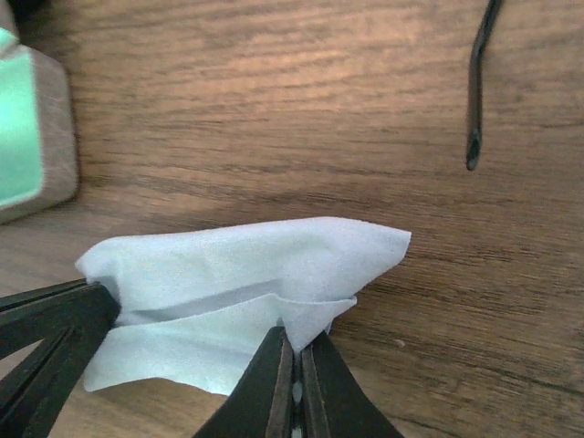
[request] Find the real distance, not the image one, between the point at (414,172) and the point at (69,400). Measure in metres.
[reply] 0.175 metres
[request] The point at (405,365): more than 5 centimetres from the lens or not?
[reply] Yep.
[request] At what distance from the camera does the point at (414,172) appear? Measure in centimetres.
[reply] That's 10.1 centimetres.
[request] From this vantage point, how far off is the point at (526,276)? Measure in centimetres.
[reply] Depth: 8.9 centimetres.
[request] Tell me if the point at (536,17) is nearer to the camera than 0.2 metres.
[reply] Yep.
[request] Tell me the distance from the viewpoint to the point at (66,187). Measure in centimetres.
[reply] Roughly 15.0 centimetres from the viewpoint.
